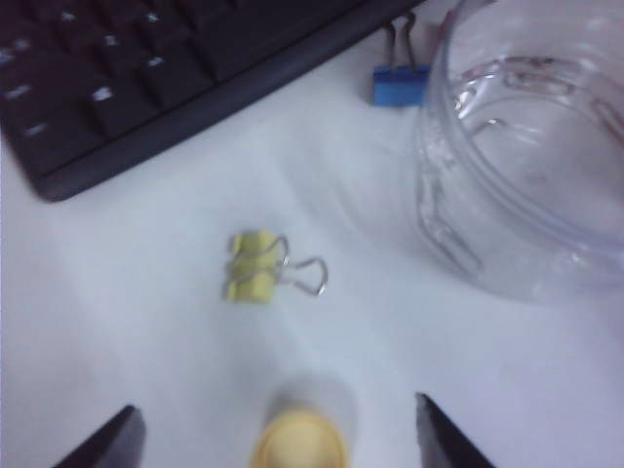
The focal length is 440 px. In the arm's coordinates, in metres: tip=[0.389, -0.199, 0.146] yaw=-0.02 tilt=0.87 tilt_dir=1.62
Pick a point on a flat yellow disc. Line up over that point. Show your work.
Flat yellow disc: at (299, 445)
Spot straight below the gripper: (307, 410)
Error right in the picture: about -0.003 m
Error up in the picture: about -0.011 m
Picture right, in the arm's axes = (cos(yaw), sin(yaw)) = (cos(-0.02), sin(-0.02)) = (1.000, -0.020)
Picture up, in the arm's axes = (-sin(yaw), cos(yaw)) = (0.020, 1.000)
Move = error right * picture right + error up * picture up = -0.003 * (1.000, -0.020) + (-0.011) * (0.020, 1.000) = (-0.003, -0.011) m
New position = tip + move = (0.389, -0.199) + (-0.003, -0.011) = (0.386, -0.210) m
Distance to move = sqrt((-0.003)^2 + (-0.011)^2) = 0.011 m
Already lined up (within 0.02 m)? 0.011 < 0.02, so yes
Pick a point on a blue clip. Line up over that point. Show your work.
Blue clip: at (398, 84)
Spot straight below the gripper: (307, 410)
Error right in the picture: about 0.035 m
Error up in the picture: about 0.129 m
Picture right, in the arm's axes = (cos(yaw), sin(yaw)) = (cos(-0.02), sin(-0.02)) = (1.000, -0.020)
Picture up, in the arm's axes = (-sin(yaw), cos(yaw)) = (0.020, 1.000)
Move = error right * picture right + error up * picture up = 0.035 * (1.000, -0.020) + 0.129 * (0.020, 1.000) = (0.038, 0.128) m
New position = tip + move = (0.389, -0.199) + (0.038, 0.128) = (0.427, -0.071) m
Distance to move = sqrt(0.038^2 + 0.128^2) = 0.134 m
Already lined up (within 0.02 m)? 0.134 >= 0.02, so no
